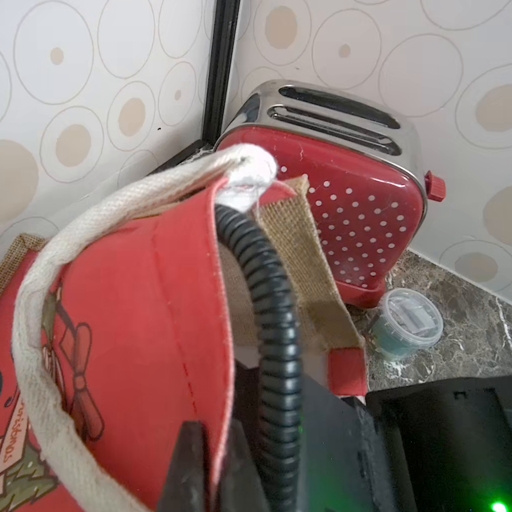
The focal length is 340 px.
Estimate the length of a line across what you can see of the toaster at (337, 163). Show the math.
Physical size ≈ 25.6 cm
Edge pixels: (269, 81), (406, 246)
Size in pixels = sqrt((406 - 269)^2 + (246 - 81)^2) = 214 px
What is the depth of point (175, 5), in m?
0.50
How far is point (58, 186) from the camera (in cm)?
48.3
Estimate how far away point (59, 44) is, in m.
0.39
